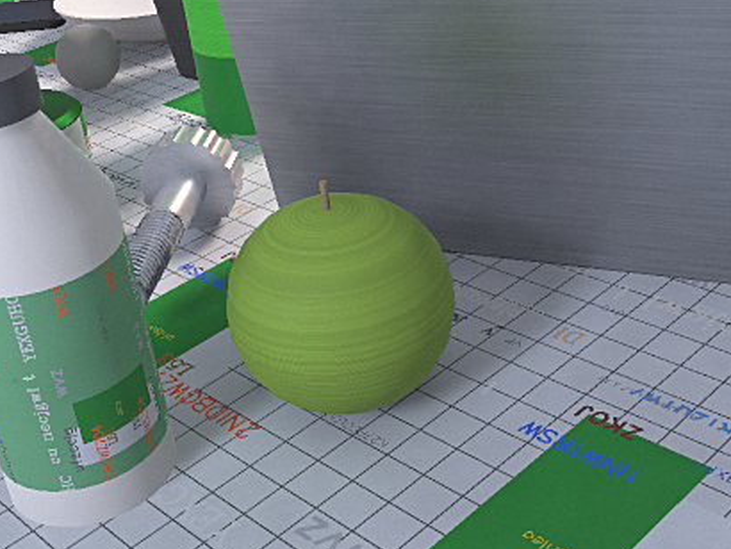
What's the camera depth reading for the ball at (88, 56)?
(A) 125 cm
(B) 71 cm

(B)

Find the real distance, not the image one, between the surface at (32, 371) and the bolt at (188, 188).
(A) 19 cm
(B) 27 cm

(A)

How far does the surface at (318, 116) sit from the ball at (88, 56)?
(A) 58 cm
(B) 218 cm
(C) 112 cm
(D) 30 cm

(D)

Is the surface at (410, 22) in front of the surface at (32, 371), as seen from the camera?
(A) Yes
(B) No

(B)

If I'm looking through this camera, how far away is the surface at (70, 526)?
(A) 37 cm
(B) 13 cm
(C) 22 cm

(A)

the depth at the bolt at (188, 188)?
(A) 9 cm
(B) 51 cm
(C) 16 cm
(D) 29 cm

(B)

